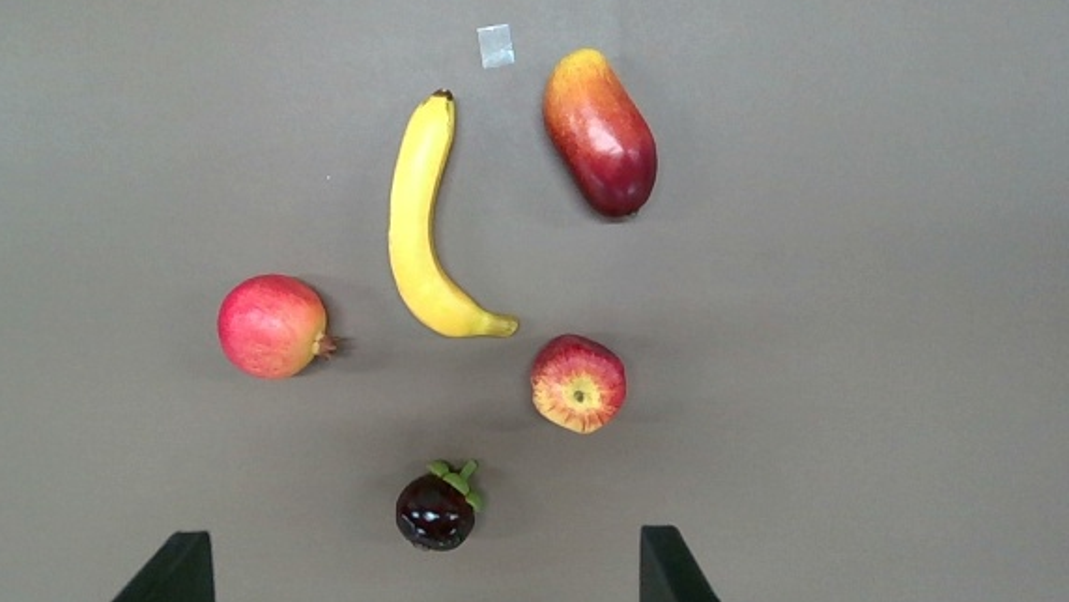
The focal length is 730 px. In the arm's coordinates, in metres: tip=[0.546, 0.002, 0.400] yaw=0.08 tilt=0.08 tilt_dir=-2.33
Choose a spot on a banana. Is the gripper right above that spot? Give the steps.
Banana: at (436, 300)
Spot straight below the gripper: (494, 278)
Error right in the image ≈ -0.042 m
Error up in the image ≈ -0.010 m
Image right, in the arm's axes = (cos(yaw), sin(yaw)) = (cos(0.08), sin(0.08)) = (0.997, 0.080)
Image up, in the arm's axes = (-sin(yaw), cos(yaw)) = (-0.080, 0.997)
Move = error right · image right + error up · image up = -0.042 · (0.997, 0.080) + (-0.010) · (-0.080, 0.997) = (-0.041, -0.013) m
Goal = tip + move = (0.546, 0.002) + (-0.041, -0.013) = (0.505, -0.011) m
Length of the move = √((-0.041)² + (-0.013)²) = 0.043 m
Lined up (within 0.02 m)? 0.043 ≥ 0.02, so no
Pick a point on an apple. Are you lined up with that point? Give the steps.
Apple: at (576, 376)
Spot straight below the gripper: (494, 278)
Error right in the image ≈ 0.059 m
Error up in the image ≈ -0.062 m
Image right, in the arm's axes = (cos(yaw), sin(yaw)) = (cos(0.08), sin(0.08)) = (0.997, 0.080)
Image up, in the arm's axes = (-sin(yaw), cos(yaw)) = (-0.080, 0.997)
Move = error right · image right + error up · image up = 0.059 · (0.997, 0.080) + (-0.062) · (-0.080, 0.997) = (0.064, -0.057) m
Goal = tip + move = (0.546, 0.002) + (0.064, -0.057) = (0.610, -0.055) m
Length of the move = √(0.064² + (-0.057)²) = 0.086 m
Lined up (within 0.02 m)? 0.086 ≥ 0.02, so no
